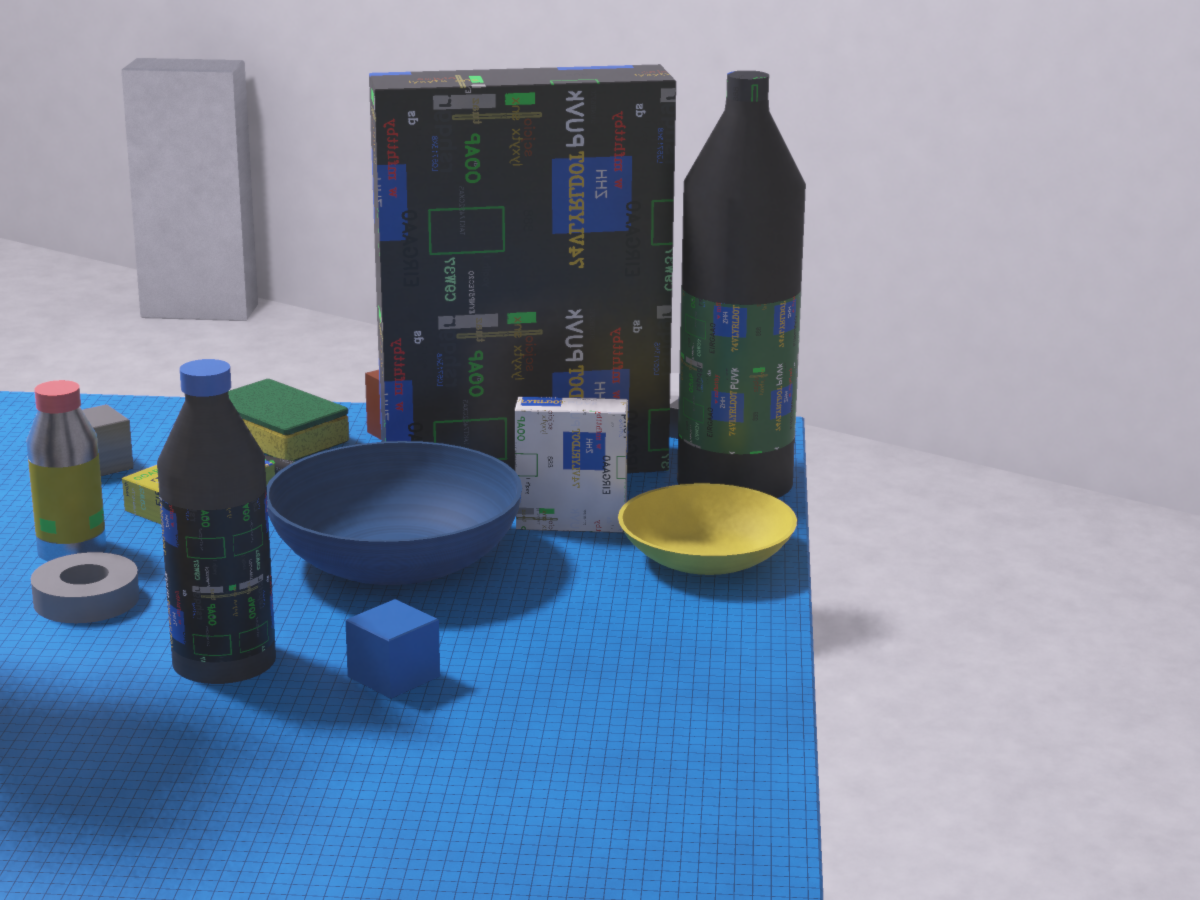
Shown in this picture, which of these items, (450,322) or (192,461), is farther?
(450,322)

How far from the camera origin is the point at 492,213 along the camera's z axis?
1550 mm

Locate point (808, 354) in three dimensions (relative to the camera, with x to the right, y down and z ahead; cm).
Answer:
(39.6, -18.1, 408.5)

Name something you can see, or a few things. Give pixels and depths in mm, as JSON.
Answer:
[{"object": "box", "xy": [523, 249], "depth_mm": 1564}]

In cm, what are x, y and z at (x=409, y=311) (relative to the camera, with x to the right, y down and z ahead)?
(-13.9, -10.1, 156.7)

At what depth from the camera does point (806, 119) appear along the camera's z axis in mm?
3930

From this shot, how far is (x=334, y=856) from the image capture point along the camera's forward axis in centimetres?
114.9

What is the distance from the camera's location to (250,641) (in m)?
1.326

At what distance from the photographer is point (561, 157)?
1.543 meters

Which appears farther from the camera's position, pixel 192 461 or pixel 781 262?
pixel 781 262

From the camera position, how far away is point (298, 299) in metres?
4.780

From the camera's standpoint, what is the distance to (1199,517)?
373.6 centimetres

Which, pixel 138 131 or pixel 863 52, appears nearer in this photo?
pixel 863 52

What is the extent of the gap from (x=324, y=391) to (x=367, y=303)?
433 millimetres

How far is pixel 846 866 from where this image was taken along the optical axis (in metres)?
2.712

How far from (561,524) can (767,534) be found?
0.149m

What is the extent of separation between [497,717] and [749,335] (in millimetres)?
388

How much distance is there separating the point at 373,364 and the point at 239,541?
3159mm
